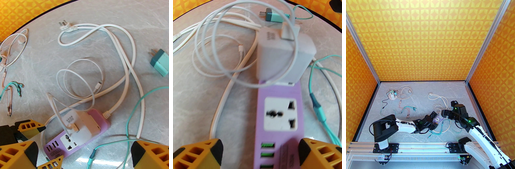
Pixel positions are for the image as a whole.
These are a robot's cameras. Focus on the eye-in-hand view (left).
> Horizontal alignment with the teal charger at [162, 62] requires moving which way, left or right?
right
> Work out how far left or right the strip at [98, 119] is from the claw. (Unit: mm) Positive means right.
26
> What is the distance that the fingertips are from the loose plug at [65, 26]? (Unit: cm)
31.4
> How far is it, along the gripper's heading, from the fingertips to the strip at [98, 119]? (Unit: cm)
8.8
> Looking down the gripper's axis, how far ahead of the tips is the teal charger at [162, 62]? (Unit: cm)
11.3
